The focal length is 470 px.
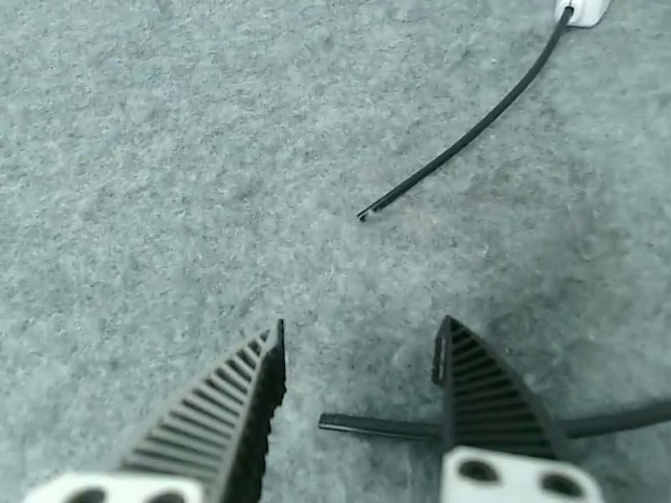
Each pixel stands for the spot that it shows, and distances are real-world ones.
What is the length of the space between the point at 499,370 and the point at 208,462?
62 mm

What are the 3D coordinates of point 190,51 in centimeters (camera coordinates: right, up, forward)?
(-7.6, 10.7, 25.2)

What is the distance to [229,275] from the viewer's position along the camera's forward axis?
193mm

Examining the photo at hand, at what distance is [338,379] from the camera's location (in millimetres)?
168

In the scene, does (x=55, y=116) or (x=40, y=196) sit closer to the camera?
(x=40, y=196)

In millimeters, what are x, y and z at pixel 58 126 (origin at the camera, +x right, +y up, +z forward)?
(-143, 66, 247)

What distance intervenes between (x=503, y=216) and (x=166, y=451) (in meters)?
0.146

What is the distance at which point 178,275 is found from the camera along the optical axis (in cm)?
19.7

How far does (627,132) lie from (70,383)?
0.792ft

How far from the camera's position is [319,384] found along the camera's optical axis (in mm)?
168

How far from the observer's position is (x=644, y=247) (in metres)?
0.169

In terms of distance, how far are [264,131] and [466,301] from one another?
0.119 metres

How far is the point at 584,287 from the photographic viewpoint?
0.546 ft

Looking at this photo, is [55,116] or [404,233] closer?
[404,233]

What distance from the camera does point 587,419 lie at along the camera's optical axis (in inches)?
5.79

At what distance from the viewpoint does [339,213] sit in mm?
196

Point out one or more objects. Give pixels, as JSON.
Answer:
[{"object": "plug", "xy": [582, 12]}]
